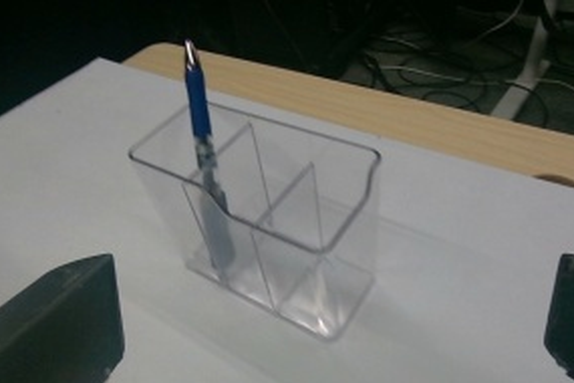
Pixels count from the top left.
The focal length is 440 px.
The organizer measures 14.9 cm across.
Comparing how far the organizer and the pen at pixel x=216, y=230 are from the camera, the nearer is the organizer.
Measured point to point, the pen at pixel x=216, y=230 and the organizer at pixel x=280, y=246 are 5.0 cm apart.
